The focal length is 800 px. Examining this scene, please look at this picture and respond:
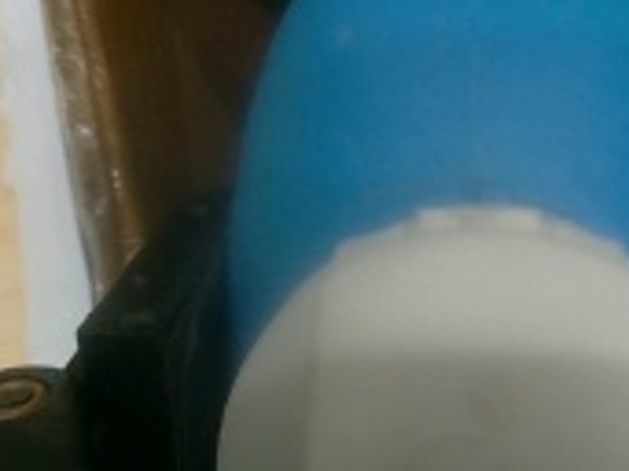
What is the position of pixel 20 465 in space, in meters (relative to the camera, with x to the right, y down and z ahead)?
(-0.022, 0.018, 0.065)

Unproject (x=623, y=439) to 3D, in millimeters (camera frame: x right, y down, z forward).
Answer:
(22, 15, 56)

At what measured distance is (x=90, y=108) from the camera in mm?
105

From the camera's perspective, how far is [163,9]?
125 mm

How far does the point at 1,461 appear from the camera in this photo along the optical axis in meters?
0.065

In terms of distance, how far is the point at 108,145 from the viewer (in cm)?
10.6

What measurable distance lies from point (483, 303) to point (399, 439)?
0.46 inches

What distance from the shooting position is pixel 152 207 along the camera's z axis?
0.305 feet

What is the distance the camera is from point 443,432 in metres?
0.058

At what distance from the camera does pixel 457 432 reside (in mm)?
58

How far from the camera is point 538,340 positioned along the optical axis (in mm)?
58

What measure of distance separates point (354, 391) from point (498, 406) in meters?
0.011

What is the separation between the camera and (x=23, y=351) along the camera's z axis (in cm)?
32.8

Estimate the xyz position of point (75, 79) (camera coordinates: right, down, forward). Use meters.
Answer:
(-0.030, -0.020, 0.104)
